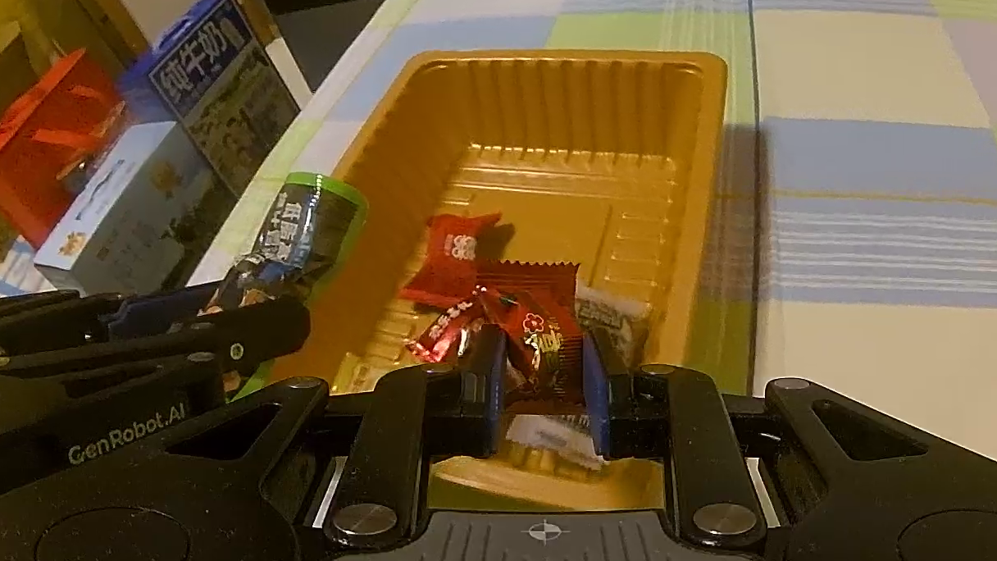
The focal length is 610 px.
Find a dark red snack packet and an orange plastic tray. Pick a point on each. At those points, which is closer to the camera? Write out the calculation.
Dark red snack packet: at (447, 277), depth ≈ 33.4 cm
Orange plastic tray: at (593, 151), depth ≈ 40.7 cm
Compare the depths: 33.4 < 40.7
Answer: dark red snack packet
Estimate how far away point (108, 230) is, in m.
0.63
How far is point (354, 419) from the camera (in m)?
0.08
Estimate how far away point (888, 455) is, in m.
0.07
